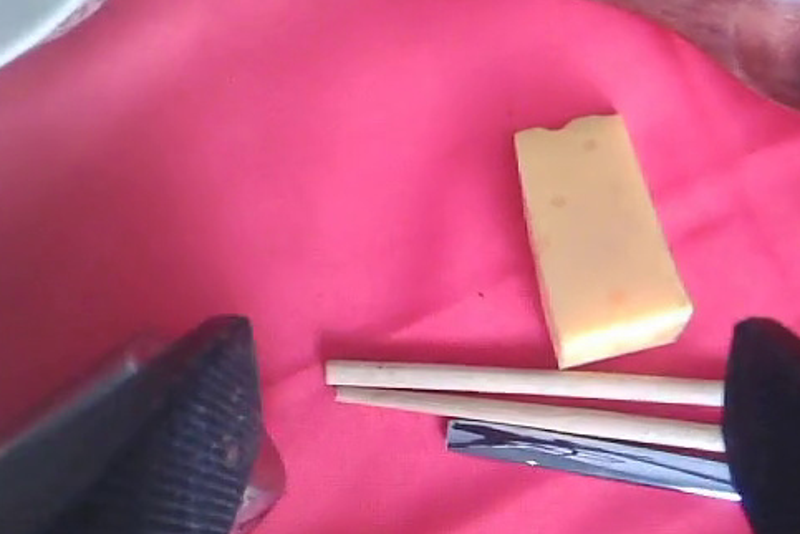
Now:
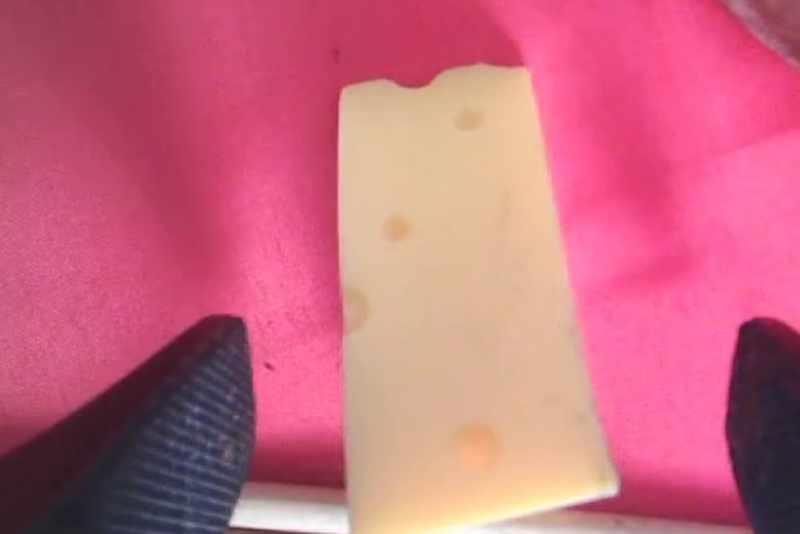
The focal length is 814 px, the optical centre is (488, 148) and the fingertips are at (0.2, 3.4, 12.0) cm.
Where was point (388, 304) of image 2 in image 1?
[559, 237]
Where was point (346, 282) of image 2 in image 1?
[534, 229]
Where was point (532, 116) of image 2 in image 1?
[626, 141]
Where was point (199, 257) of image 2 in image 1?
[439, 231]
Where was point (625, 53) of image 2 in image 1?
[676, 104]
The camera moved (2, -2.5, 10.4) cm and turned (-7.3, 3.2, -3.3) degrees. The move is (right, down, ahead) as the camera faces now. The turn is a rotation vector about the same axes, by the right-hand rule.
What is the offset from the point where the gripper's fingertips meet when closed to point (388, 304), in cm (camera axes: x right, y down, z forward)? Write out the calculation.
In image 1: (559, 237)
Lens distortion: small
Corrected for the turn = (559, 237) rotated by (7.3, -3.2, 3.3) degrees = (511, 135)
Parallax in y = 135 − 304 = -169 px
Pixels from centre = 135 − 148 = -13 px
Depth = (focal length × move down − pixels from centre × move ahead) ÷ parallax = (814 × (-2.5) − (-13) × 10.4) ÷ (-169) = (-2035 − (-135.2)) ÷ (-169) = -1899.8 ÷ (-169) = 11.2 cm
Right of the camera = (x − centre x) × depth ÷ focal length = (388 − 488) × 11.2 ÷ 814 = -1.4 cm
Down from the camera = (y − centre y) × depth ÷ focal length = (304 − 148) × 11.2 ÷ 814 = 2.1 cm
Offset = (right, down, depth) − fingertips = (-1.4, 2.1, 11.2) − (0.2, 3.4, 12.0) = (-1.6, -1.3, -0.8) cm
Would the fingertips close on that exact spot? maybe
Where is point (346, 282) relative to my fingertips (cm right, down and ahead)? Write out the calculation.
In image 1: (534, 229)
Lens distortion: small
Corrected for the turn = (534, 229) rotated by (7.3, -3.2, 3.3) degrees = (487, 126)
Parallax in y = 126 − 282 = -156 px
Pixels from centre = 126 − 148 = -22 px
Depth = (focal length × move down − pixels from centre × move ahead) ÷ parallax = (814 × (-2.5) − (-22) × 10.4) ÷ (-156) = (-2035 − (-228.8)) ÷ (-156) = -1806.2 ÷ (-156) = 11.6 cm
Right of the camera = (x − centre x) × depth ÷ focal length = (346 − 488) × 11.6 ÷ 814 = -2.0 cm
Down from the camera = (y − centre y) × depth ÷ focal length = (282 − 148) × 11.6 ÷ 814 = 1.9 cm
Offset = (right, down, depth) − fingertips = (-2.0, 1.9, 11.6) − (0.2, 3.4, 12.0) = (-2.2, -1.5, -0.4) cm
Would the fingertips close on that exact spot? maybe
